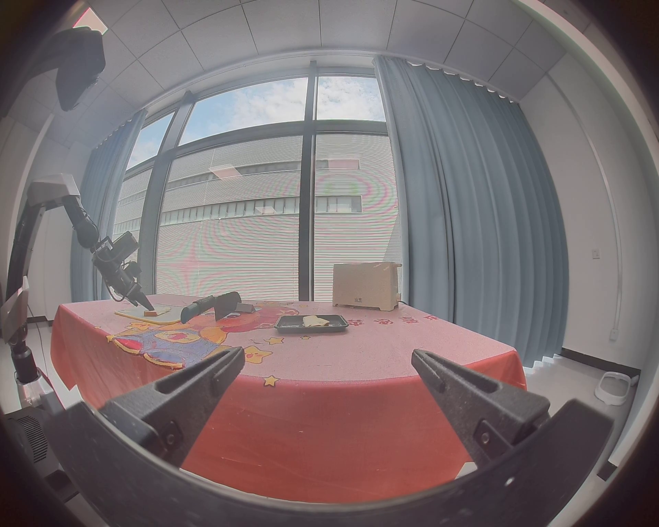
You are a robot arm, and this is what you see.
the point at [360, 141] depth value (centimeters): 113
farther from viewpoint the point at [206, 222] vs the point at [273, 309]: point at [206, 222]
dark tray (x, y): [289, 327]
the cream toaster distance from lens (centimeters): 59
